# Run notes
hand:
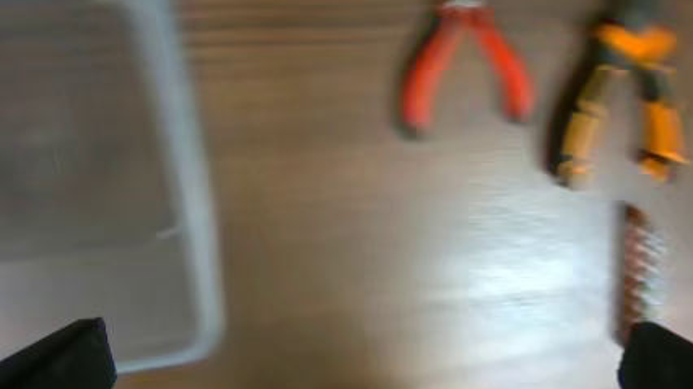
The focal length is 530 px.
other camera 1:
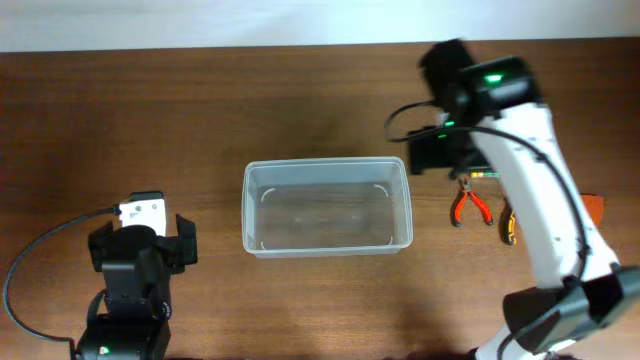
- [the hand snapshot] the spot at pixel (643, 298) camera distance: 15.0 inches
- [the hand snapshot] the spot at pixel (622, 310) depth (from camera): 15.8 inches
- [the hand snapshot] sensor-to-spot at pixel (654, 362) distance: 3.3 inches
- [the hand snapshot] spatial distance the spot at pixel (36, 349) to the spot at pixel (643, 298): 15.8 inches
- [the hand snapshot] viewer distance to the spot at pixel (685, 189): 14.5 inches
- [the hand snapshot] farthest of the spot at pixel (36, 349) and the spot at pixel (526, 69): The spot at pixel (526, 69)
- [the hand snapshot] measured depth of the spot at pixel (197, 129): 12.3 inches
